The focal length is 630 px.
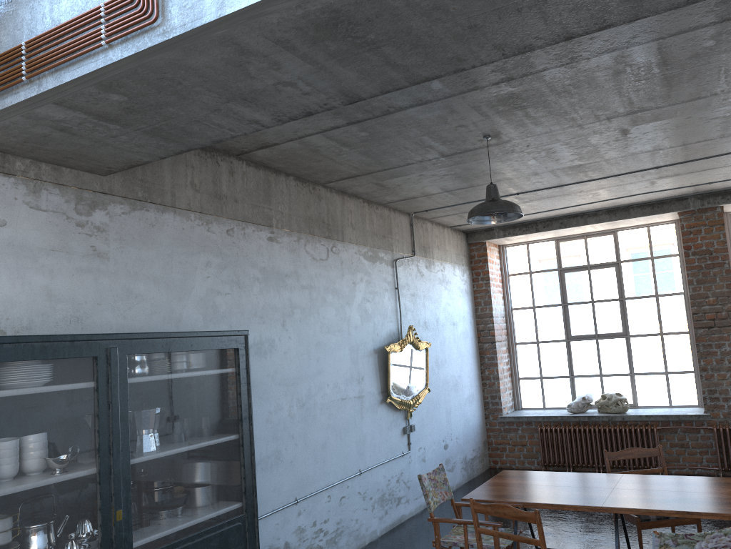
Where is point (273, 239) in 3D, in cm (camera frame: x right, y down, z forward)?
(-87, -33, 603)

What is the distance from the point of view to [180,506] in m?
3.94

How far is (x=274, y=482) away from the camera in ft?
18.4

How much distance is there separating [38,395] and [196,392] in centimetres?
110

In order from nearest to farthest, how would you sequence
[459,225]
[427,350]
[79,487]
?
[79,487]
[427,350]
[459,225]

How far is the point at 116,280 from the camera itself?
4406 millimetres

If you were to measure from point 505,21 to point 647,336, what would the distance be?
8.52 metres

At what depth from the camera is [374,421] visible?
727cm

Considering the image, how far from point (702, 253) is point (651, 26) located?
6.14m

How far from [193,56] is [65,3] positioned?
2.45 feet

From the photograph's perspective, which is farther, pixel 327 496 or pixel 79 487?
pixel 327 496

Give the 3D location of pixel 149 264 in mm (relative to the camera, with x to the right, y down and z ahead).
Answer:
(-1595, -76, 4676)

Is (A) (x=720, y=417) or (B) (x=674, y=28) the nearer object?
(B) (x=674, y=28)

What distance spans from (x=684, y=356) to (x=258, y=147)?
756 cm

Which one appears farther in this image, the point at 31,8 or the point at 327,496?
the point at 327,496

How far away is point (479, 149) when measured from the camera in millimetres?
6058

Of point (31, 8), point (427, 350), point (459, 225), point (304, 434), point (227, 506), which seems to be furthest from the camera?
point (459, 225)

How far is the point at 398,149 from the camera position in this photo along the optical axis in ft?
19.3

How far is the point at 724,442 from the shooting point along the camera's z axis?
8665mm

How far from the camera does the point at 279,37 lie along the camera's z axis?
2.65 metres

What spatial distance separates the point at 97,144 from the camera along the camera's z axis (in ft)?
12.4

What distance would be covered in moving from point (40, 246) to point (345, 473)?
13.0 feet

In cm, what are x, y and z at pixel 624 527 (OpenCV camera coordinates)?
(203, 197, 495)
